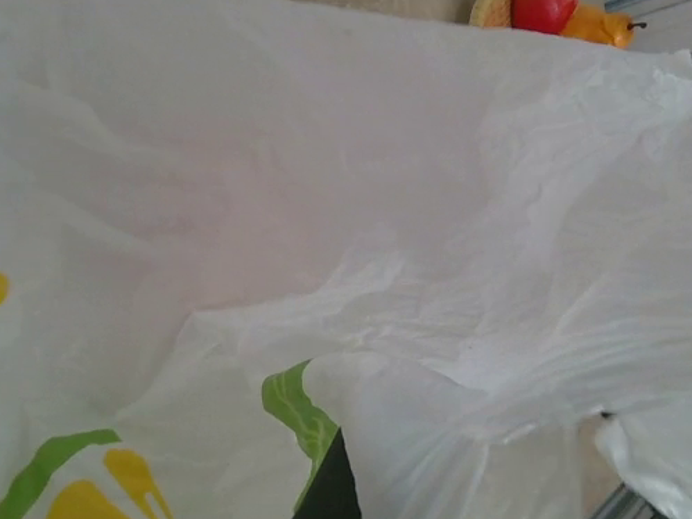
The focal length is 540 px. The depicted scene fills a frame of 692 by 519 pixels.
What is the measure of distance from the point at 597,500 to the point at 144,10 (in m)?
0.65

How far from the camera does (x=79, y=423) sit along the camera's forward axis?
19.5 centimetres

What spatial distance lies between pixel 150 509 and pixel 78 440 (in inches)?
1.41

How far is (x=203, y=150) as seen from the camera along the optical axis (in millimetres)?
246

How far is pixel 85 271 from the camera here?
20.9 cm

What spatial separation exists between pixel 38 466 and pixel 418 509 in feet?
0.52

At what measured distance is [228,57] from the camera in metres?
0.25

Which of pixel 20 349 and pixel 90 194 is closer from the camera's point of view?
pixel 20 349

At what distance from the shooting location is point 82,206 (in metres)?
0.21

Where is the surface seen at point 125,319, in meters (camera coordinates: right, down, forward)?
(-0.087, 0.024, 0.217)

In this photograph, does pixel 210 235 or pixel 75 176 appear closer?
pixel 75 176

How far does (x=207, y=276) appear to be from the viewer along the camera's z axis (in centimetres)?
23.9

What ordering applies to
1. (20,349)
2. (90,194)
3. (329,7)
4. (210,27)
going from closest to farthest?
(20,349), (90,194), (210,27), (329,7)

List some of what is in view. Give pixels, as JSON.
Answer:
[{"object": "film", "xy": [346, 261]}]

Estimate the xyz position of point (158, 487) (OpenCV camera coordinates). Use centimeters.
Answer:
(-6.9, 8.4, 20.4)

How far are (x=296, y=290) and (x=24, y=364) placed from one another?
0.11m

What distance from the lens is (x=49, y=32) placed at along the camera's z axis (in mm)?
210

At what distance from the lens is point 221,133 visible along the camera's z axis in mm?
249
